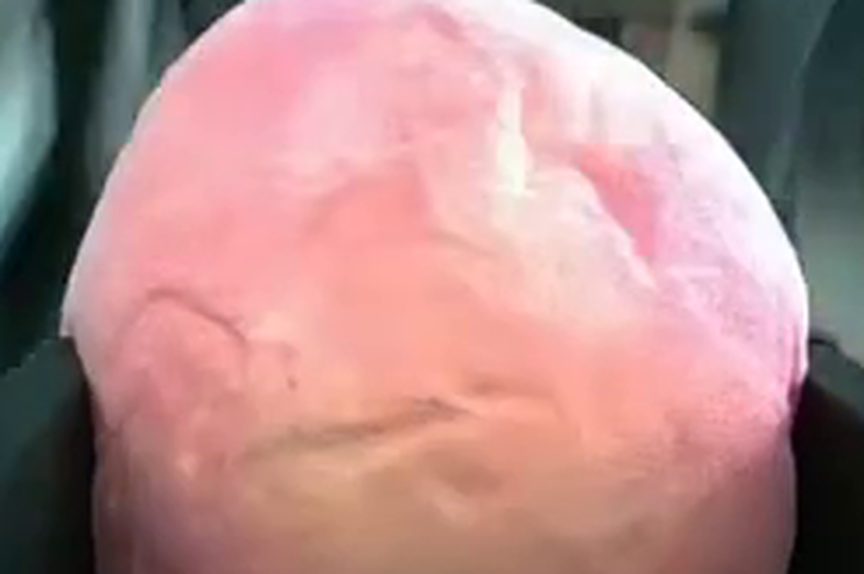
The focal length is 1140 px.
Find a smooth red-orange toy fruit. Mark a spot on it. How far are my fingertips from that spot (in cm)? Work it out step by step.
Where the fingertips would meet: pixel (459, 403), depth ≈ 10.9 cm
Smooth red-orange toy fruit: pixel (438, 295), depth ≈ 9.3 cm
Forward = object depth − fingertip depth = 9.3 − 10.9 = -1.6 cm
Right of the fingertips ≈ -0.3 cm
Down from the fingertips ≈ -1.1 cm
Distance = √(forward² + right² + down²) = √((-1.6)² + (-0.3)² + (-1.1)²) = 2.0 cm
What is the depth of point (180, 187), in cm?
10.2
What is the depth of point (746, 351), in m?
0.097
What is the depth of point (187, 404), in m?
0.090
